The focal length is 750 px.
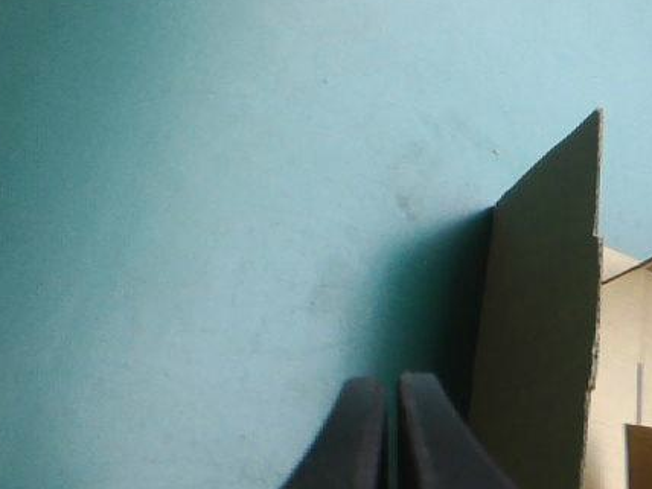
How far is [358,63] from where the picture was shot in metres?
0.38

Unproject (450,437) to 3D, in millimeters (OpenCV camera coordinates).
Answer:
(16, 24, 94)

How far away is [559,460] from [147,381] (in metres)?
0.16

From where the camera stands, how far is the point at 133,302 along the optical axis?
11.99 inches

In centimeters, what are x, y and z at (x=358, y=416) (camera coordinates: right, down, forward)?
(0.4, 2.3, 10.1)

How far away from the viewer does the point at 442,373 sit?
1.142ft

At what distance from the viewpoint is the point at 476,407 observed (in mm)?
342

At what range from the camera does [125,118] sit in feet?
1.07

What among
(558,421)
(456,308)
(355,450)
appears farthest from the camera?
(456,308)

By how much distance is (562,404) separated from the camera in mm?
260

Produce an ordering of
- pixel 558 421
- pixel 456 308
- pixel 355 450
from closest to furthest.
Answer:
pixel 355 450 → pixel 558 421 → pixel 456 308

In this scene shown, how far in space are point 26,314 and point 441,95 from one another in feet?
0.74

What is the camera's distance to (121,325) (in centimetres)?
30.0

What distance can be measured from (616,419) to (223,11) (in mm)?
276

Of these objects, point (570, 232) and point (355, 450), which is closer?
point (355, 450)

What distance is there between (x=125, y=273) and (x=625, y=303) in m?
0.25

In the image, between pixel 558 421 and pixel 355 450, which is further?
pixel 558 421

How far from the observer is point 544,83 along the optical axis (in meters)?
0.43

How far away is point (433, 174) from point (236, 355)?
138mm

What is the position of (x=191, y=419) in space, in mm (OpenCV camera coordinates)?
(-52, 68, 300)

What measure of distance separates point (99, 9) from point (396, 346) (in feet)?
0.65

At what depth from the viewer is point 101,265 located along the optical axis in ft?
1.00
